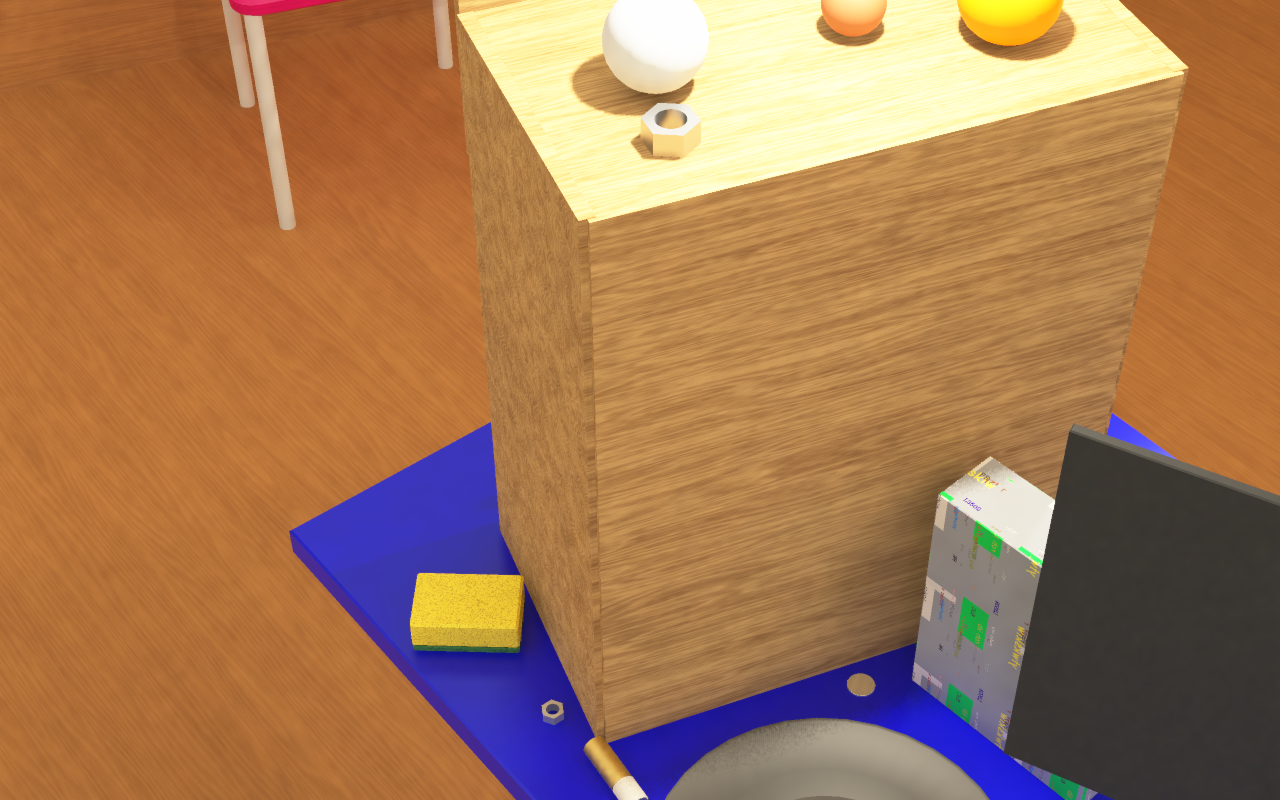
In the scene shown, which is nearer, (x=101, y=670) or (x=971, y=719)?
(x=971, y=719)

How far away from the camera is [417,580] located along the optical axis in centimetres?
158.3

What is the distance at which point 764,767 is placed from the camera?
1.472 meters

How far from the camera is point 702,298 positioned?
1227mm

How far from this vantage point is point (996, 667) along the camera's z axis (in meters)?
1.449

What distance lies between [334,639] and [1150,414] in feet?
4.252

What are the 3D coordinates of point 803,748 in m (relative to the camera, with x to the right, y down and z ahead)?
(0.123, 0.262, 1.480)

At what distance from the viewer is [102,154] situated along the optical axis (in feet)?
11.674

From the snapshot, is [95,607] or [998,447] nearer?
[998,447]

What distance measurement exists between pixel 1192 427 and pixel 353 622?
131.2 cm

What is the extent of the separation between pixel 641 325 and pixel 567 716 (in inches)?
16.64

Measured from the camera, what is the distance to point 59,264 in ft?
10.949

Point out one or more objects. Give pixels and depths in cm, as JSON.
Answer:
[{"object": "ball", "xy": [655, 43], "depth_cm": 119.6}, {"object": "battery", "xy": [613, 770], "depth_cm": 146.6}]

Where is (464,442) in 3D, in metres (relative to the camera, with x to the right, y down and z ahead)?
(-0.155, 0.038, 1.739)

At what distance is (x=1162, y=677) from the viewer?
126.2 centimetres

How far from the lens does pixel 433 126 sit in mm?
3612

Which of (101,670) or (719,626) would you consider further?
(101,670)

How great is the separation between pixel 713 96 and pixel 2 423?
210.8 centimetres
